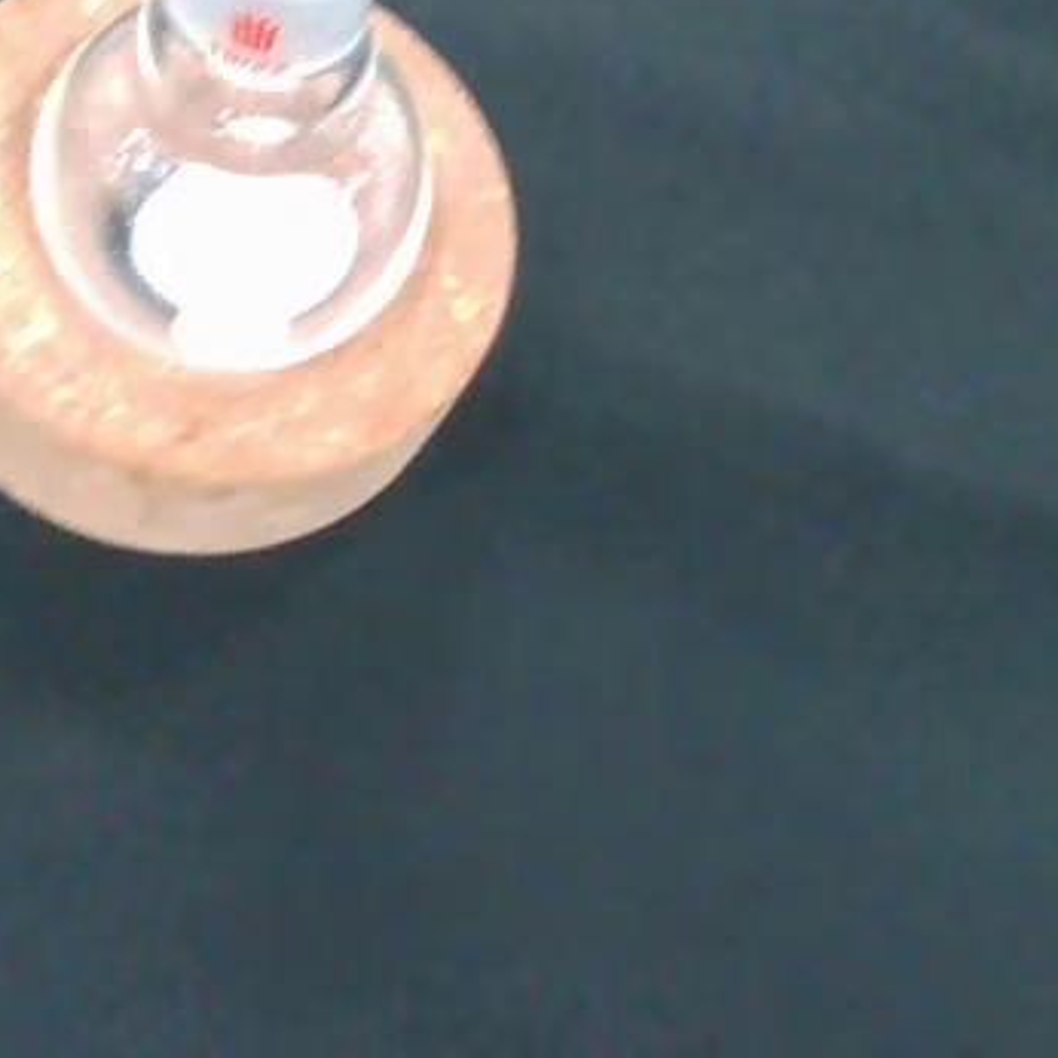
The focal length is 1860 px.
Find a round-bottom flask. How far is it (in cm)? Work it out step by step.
Location: (252, 191)
Edge pixels: (114, 21), (424, 153)
Size in the image = sqrt((424 - 114)**2 + (153 - 21)**2) = 337 px
Real size ~ 4.1 cm
Depth = focal length * real size / size in the image = 1860 * 4.1 / 337 = 22.6 cm
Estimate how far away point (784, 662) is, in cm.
28.1
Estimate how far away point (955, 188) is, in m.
0.335
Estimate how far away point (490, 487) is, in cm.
27.5
